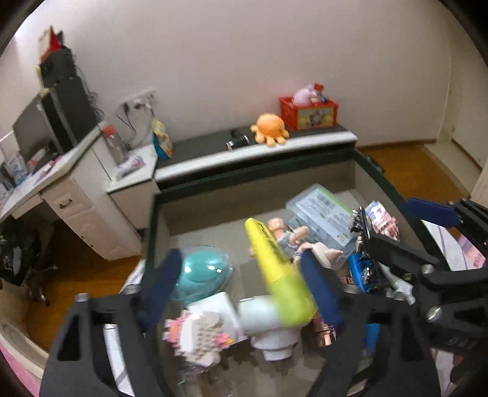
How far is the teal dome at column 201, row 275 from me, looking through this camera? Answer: 15.7 centimeters.
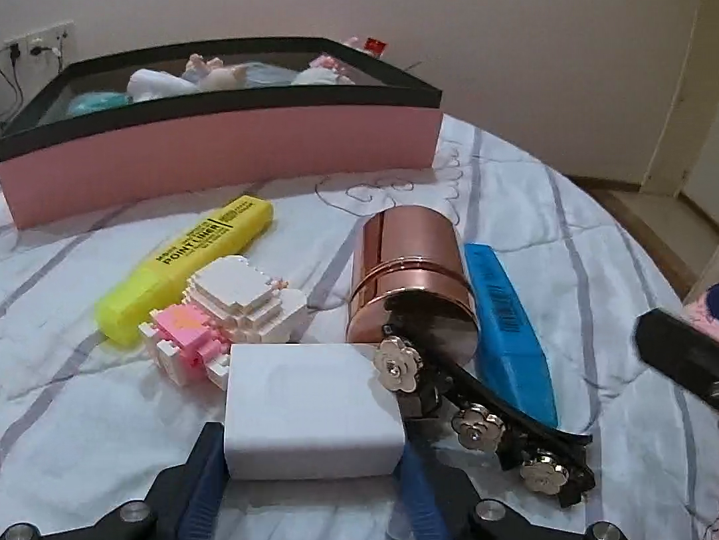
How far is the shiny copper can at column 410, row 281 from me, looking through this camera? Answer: 12.0 centimeters.
